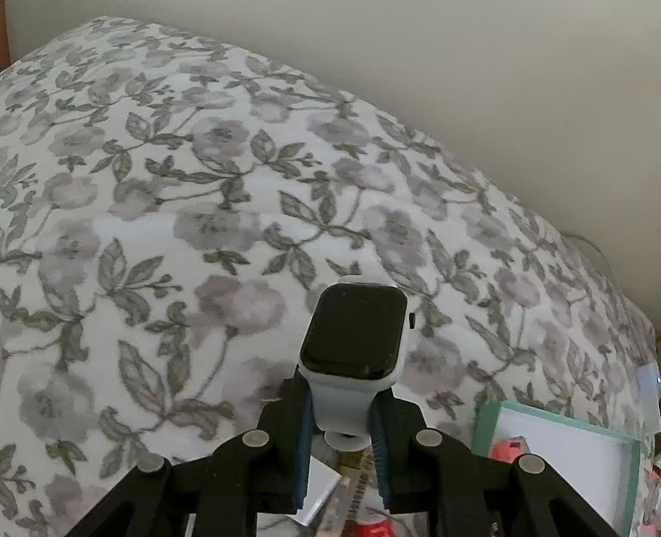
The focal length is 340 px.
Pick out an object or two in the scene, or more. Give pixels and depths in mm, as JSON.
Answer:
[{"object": "floral bedspread", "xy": [116, 216], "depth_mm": 255}, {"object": "smartwatch", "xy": [354, 339], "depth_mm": 104}]

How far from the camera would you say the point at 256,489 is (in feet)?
0.21

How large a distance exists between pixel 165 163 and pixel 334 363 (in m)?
0.29

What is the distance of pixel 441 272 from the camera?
1.052 ft

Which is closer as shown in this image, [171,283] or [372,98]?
[171,283]

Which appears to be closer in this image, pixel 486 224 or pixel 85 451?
pixel 85 451

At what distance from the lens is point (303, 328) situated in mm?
255

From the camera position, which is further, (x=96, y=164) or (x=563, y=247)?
(x=563, y=247)

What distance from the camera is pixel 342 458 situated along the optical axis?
0.21 metres

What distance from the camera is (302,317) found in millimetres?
259

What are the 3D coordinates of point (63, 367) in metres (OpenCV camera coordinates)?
(-0.197, 0.069, 0.185)

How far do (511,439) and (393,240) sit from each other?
21.3cm

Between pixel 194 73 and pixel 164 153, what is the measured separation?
16.8 centimetres

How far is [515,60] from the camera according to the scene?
0.33m

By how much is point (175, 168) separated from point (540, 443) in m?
0.45

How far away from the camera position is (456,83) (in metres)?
0.39

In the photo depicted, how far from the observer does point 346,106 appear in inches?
16.46

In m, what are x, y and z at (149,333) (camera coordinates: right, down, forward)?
(-0.132, 0.046, 0.220)
